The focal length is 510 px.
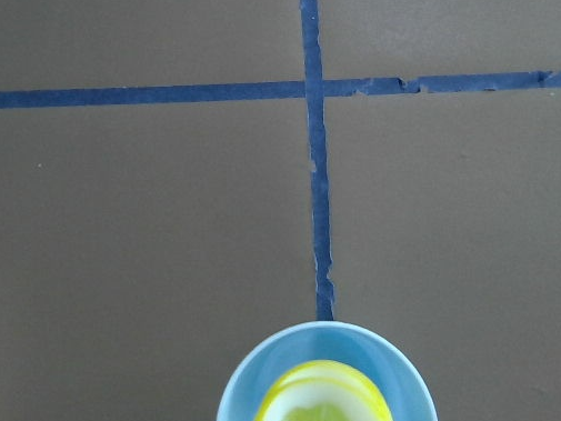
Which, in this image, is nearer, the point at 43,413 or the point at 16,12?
the point at 43,413

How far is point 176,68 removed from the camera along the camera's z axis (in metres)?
0.283

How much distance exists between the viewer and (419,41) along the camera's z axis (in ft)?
0.935

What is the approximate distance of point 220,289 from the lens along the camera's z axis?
0.270m

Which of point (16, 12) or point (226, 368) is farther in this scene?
point (16, 12)

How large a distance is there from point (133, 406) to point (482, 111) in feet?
0.790

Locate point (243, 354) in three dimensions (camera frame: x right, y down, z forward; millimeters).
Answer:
(-19, 74, 266)

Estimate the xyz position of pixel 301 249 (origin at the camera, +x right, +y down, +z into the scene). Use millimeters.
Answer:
(11, 20, 272)

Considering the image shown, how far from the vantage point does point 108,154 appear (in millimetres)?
278

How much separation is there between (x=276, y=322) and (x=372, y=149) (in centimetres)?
10.6

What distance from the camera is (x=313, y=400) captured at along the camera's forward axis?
0.148 m

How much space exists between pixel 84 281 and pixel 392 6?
0.227 meters

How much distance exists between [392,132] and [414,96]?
0.97 inches

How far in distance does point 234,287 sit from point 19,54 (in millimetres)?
177

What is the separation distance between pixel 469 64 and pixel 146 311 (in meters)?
0.221

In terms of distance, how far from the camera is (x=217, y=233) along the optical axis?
0.273 metres

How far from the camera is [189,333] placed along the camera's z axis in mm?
268

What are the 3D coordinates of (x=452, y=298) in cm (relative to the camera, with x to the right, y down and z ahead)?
(9.0, 4.6, 27.0)

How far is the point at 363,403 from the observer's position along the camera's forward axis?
148 millimetres

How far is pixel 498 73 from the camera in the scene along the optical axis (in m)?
0.283
